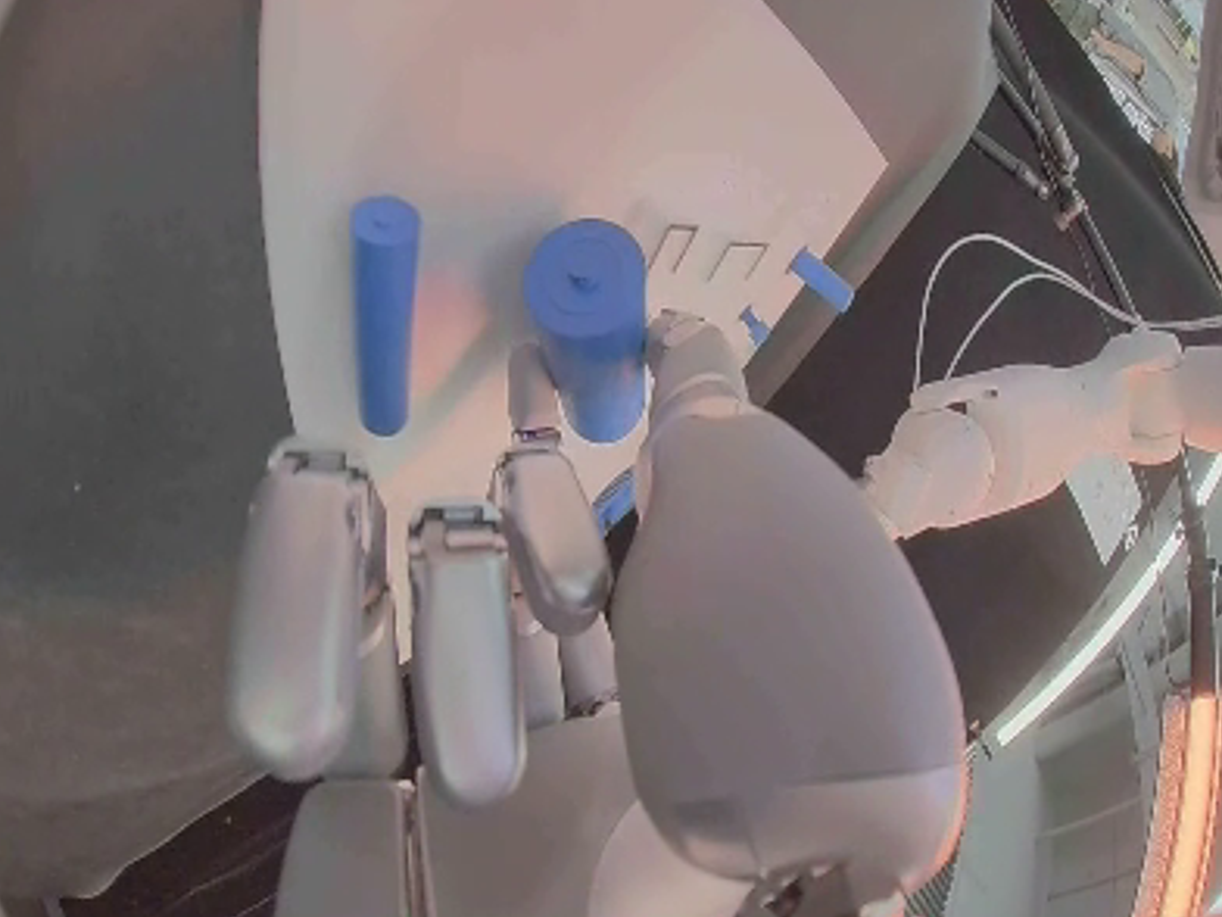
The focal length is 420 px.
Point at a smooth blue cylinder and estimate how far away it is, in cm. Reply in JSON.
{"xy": [384, 232], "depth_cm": 6.7}
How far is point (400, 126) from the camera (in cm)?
6.3
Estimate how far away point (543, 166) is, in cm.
9.5
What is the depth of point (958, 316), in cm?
57.3
